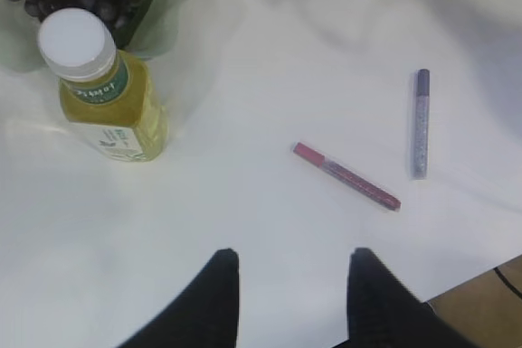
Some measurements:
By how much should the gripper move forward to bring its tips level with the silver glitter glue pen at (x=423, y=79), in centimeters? 41.5 cm.
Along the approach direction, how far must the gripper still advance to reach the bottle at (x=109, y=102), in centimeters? 20.8 cm.
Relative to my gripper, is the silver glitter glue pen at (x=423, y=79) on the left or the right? Right.
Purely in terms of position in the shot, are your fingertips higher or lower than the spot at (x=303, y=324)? Higher.
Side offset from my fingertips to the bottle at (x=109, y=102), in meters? 0.128 m left.
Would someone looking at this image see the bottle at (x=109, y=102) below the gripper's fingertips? No.
